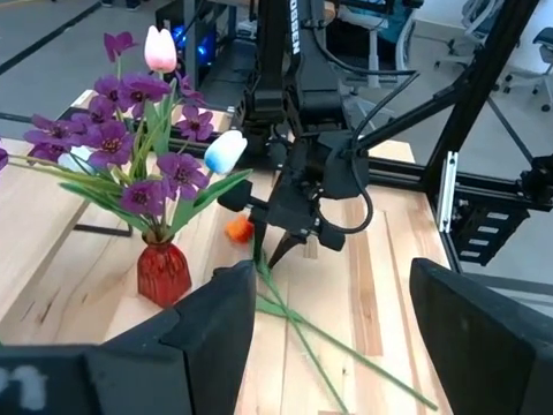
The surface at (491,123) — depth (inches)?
113.9 inches.
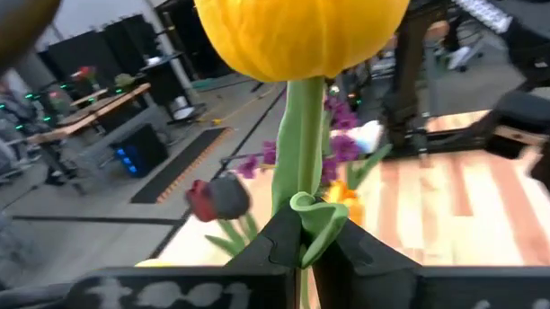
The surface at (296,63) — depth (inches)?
3.1 inches.
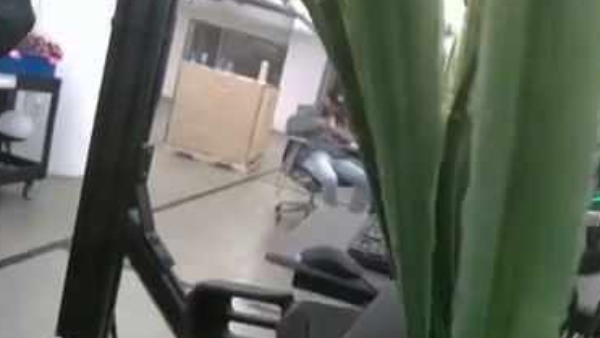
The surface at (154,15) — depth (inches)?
17.3 inches.
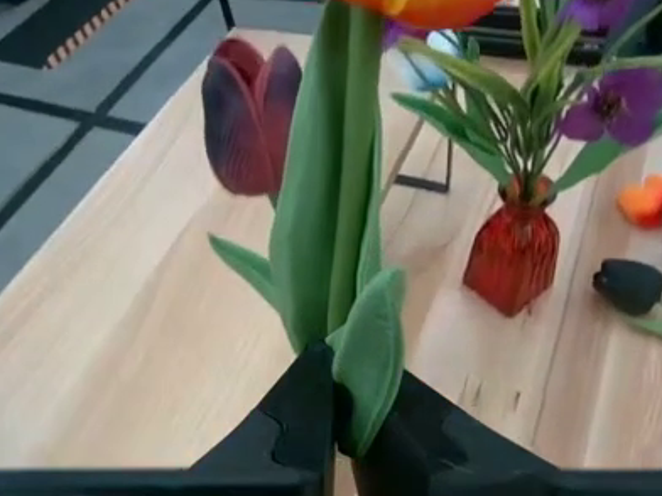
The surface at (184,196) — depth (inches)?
14.1 inches.
